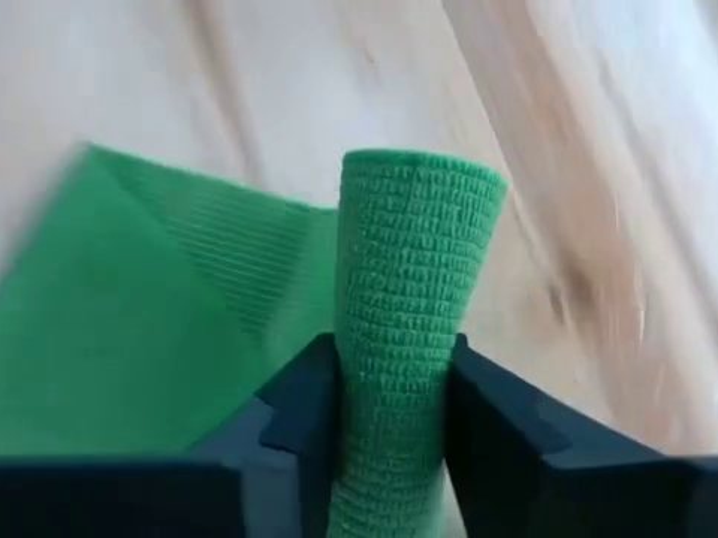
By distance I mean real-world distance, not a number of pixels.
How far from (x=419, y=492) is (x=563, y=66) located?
15.1cm

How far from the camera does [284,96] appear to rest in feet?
0.547

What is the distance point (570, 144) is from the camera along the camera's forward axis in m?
0.169

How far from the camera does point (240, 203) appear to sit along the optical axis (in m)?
0.162

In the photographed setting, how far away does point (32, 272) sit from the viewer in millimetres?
151

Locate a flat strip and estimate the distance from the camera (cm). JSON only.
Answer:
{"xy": [111, 329], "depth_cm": 15.4}

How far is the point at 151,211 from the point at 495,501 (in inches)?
5.32

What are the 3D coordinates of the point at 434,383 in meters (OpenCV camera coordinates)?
(0.014, 0.021, 0.088)

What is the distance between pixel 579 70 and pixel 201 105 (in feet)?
0.434

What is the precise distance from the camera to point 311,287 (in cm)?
16.1

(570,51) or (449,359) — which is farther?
(570,51)

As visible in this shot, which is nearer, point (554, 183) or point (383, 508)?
point (383, 508)

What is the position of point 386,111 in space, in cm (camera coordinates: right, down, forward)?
(0.9, -5.4, 16.8)

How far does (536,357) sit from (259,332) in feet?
0.302

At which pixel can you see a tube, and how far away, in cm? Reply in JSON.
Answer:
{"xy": [419, 254], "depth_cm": 8.5}

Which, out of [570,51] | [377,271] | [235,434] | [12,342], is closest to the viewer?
[235,434]

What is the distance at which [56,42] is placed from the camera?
166mm

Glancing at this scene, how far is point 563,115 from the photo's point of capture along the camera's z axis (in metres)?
0.169

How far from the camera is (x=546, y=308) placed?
0.164 m
